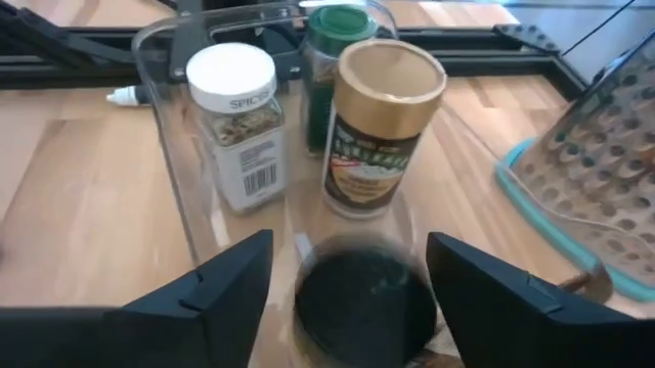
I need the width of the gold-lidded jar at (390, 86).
5 cm.
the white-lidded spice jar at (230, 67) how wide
4 cm.
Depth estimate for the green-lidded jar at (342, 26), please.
21 cm.
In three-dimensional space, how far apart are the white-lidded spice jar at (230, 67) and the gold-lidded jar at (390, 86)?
9 cm.
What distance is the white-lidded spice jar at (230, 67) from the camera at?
18 cm.
